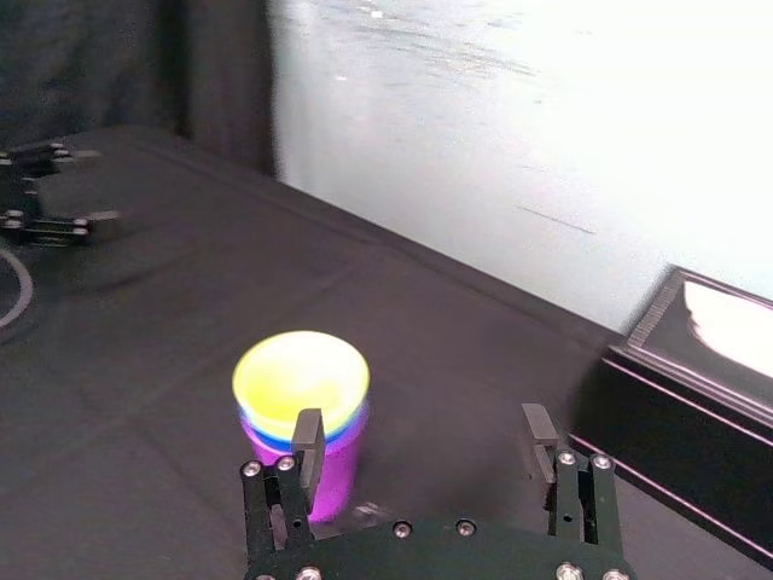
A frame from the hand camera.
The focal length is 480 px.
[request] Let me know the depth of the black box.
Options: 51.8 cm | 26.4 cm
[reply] 26.4 cm
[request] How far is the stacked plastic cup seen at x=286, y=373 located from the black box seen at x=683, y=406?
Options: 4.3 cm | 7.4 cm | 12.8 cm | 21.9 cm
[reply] 21.9 cm
